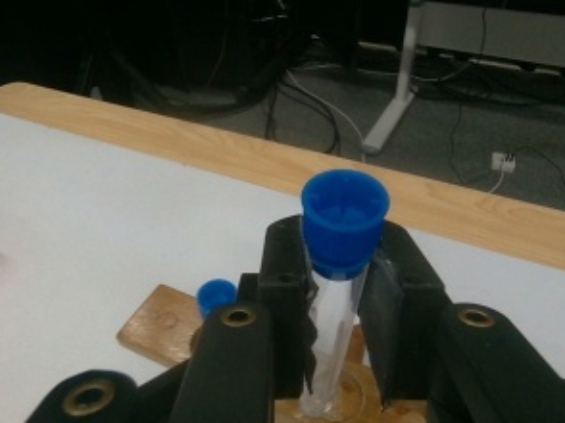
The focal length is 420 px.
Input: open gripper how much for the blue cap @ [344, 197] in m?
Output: About 0.014 metres
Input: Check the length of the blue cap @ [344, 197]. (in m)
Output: About 0.021 metres
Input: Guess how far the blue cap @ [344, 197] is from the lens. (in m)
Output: About 0.079 metres
